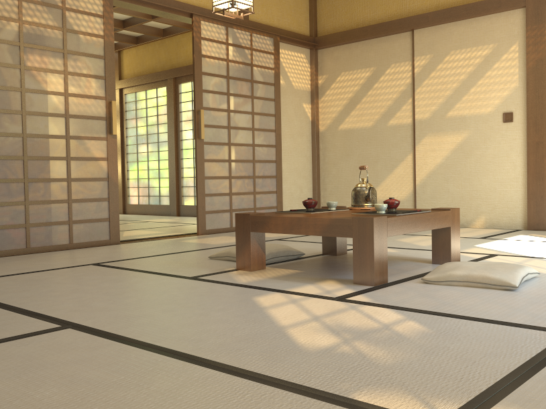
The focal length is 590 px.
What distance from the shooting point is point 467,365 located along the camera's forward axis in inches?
67.6

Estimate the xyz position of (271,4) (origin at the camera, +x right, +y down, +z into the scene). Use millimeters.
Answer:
(-12, -2391, 7080)

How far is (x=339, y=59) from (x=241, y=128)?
1.76 metres

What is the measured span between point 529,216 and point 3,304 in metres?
4.90

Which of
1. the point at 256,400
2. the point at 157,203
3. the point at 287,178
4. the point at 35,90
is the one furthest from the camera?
the point at 157,203

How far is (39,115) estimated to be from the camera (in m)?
4.87

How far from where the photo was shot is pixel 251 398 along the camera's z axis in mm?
1504

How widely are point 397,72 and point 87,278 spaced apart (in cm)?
469

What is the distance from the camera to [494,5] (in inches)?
237

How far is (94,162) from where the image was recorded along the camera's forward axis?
525 centimetres

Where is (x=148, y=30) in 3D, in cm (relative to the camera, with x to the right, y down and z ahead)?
(-197, -275, 942)

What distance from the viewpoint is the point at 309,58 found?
7618 millimetres

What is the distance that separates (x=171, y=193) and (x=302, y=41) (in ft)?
11.8

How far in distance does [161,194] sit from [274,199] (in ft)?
11.6

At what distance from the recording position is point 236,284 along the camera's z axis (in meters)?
3.15

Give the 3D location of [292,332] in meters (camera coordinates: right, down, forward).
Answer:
(0.07, 0.46, 2.15)

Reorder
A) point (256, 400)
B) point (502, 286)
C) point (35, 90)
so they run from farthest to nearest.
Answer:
point (35, 90)
point (502, 286)
point (256, 400)

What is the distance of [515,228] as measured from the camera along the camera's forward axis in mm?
6045

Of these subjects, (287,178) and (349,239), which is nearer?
(349,239)

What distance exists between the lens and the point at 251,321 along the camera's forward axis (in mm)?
2323

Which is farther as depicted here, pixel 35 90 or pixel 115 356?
pixel 35 90

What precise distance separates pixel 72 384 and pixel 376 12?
248 inches

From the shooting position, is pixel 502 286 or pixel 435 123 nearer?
pixel 502 286
